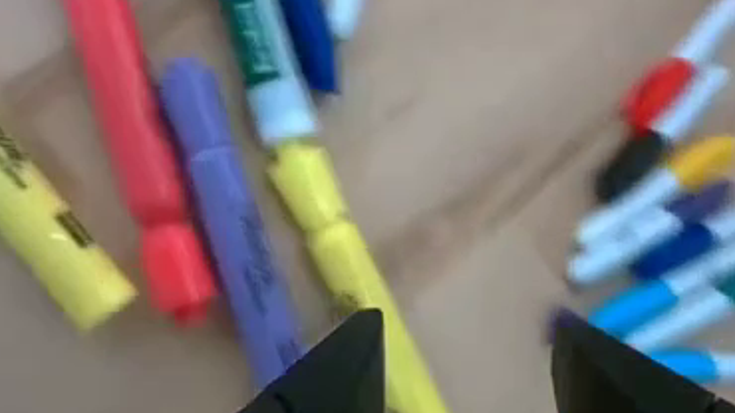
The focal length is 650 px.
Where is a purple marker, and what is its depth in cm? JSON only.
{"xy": [229, 217], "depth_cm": 19.0}
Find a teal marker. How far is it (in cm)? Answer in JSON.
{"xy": [279, 96], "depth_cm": 19.6}
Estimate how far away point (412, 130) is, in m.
0.229
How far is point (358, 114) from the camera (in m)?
0.222
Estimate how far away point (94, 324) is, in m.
0.175
